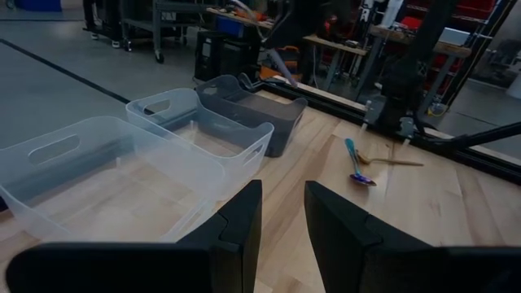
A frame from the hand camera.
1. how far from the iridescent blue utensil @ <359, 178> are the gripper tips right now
387 mm
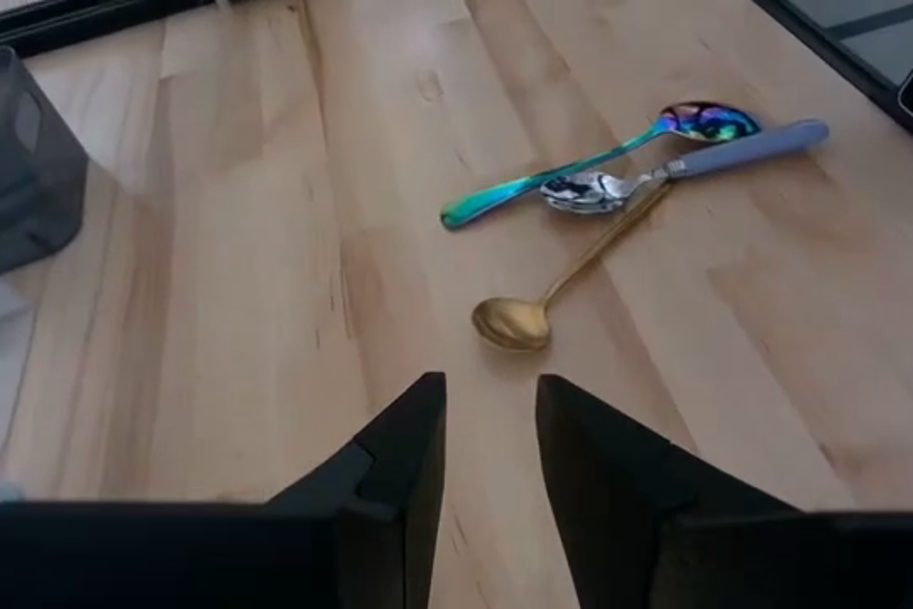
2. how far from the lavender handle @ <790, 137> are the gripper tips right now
294 mm
